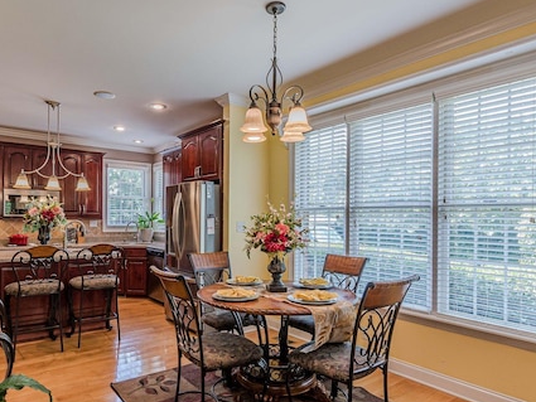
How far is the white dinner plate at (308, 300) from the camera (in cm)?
229.5
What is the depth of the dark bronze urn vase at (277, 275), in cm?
274.2
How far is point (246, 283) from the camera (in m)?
2.864
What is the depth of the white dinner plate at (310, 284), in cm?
279.8
